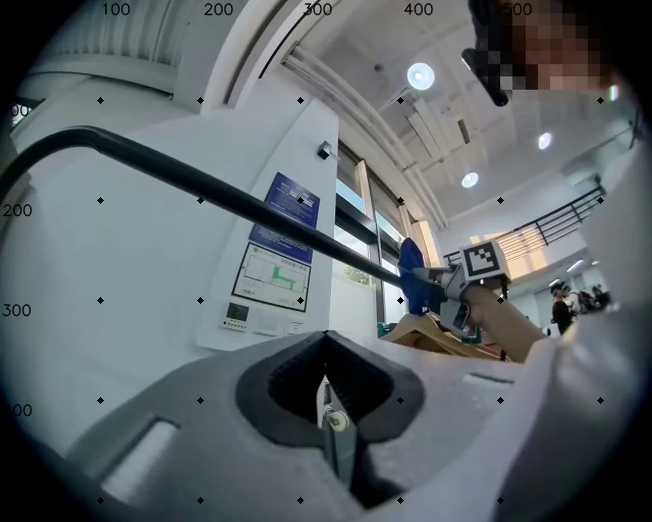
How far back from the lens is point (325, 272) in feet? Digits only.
2.5
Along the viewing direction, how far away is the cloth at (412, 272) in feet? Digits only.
1.0
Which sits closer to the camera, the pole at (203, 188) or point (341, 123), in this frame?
pole at (203, 188)
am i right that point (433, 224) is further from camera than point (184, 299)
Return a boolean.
true
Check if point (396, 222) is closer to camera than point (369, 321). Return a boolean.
false
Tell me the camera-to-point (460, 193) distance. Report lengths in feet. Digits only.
13.3
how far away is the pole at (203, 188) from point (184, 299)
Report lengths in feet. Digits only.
1.5
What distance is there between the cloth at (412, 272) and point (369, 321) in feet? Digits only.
4.0
